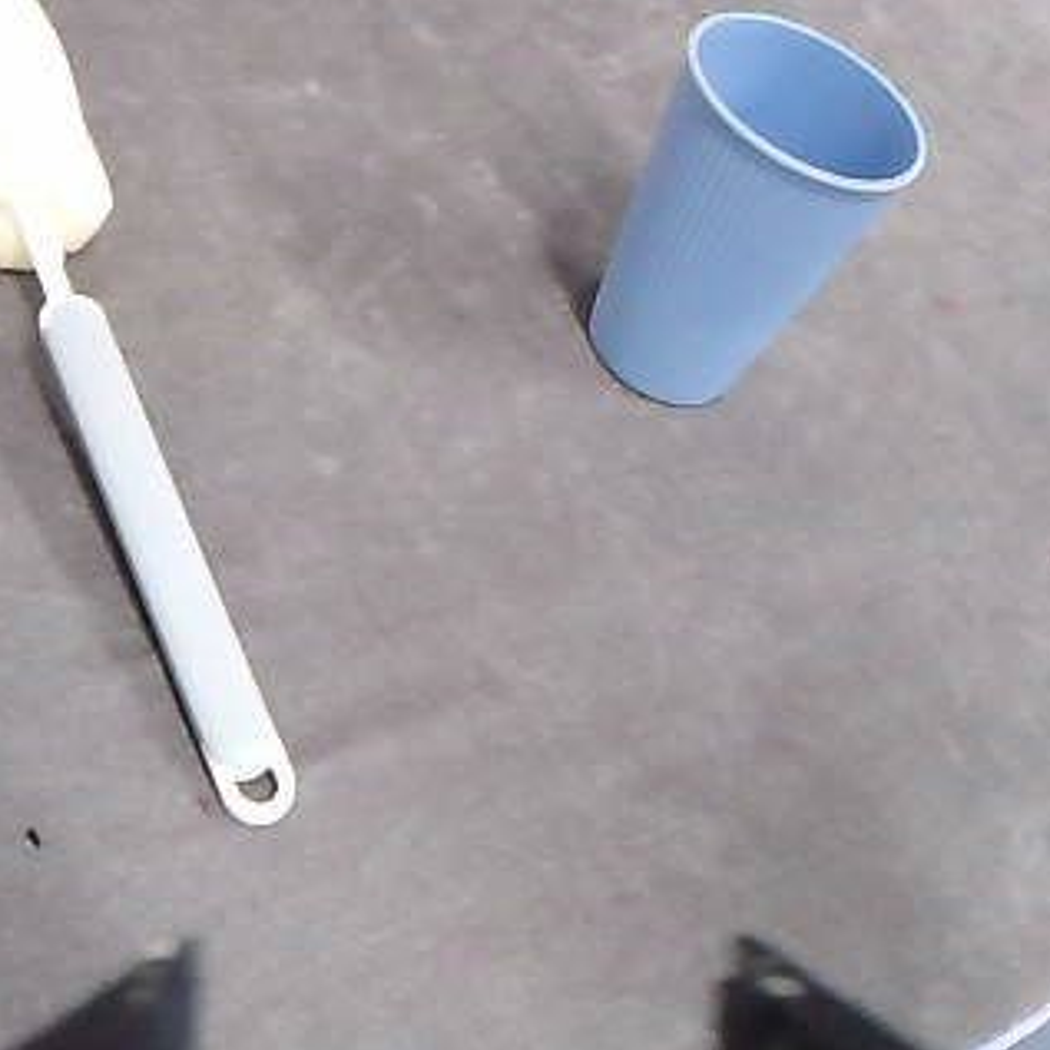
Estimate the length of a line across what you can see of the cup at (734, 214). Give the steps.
Real size ≈ 7.0 cm
Edge pixels: (640, 179), (842, 254)
Apparent size = √((842 − 640)² + (254 − 179)²) = 215 px
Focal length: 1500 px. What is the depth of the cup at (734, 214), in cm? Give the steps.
Distance = focal length × real size / apparent size = 1500 × 7.0 / 215 = 48.8 cm
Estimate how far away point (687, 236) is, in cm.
47.0
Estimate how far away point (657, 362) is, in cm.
51.4
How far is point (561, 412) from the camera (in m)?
0.509
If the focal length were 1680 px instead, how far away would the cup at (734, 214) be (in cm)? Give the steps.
Distance = focal length × real size / apparent size = 1680 × 7.0 / 215 = 54.7 cm
